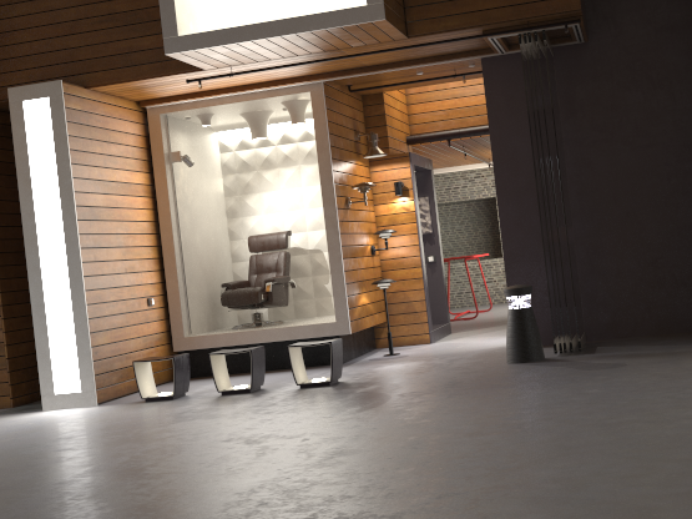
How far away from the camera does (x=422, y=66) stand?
1174cm

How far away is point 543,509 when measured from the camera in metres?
4.35

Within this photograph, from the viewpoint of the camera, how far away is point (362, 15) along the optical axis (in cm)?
930

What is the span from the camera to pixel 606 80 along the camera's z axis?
36.3 ft

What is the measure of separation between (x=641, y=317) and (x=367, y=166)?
3915 mm

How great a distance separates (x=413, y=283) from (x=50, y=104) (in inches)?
190

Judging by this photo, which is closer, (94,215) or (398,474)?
(398,474)

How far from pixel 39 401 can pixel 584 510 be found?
845cm

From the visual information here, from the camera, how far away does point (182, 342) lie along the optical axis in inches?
479

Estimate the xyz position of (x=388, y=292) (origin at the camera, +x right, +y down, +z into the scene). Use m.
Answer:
(0.51, 0.40, 13.32)

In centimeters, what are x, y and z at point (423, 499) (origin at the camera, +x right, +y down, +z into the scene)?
(34, 104, 479)

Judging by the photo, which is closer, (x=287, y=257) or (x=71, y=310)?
(x=71, y=310)

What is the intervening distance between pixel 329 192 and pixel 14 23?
3582 millimetres

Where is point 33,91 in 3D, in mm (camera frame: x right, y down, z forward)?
(-2956, -1588, 10598)

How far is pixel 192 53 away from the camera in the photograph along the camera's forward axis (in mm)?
9819

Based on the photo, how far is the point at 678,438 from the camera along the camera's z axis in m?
5.46

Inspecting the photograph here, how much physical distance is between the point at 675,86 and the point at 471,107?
12.8 feet

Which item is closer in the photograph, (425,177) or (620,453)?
(620,453)

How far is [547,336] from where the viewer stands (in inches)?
444

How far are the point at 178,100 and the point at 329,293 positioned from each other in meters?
3.06

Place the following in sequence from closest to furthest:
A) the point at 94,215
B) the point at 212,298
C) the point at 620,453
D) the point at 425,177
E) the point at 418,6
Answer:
the point at 620,453 < the point at 418,6 < the point at 94,215 < the point at 212,298 < the point at 425,177

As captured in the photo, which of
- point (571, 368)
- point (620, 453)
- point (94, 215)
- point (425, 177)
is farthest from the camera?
point (425, 177)

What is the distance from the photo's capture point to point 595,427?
19.9 ft
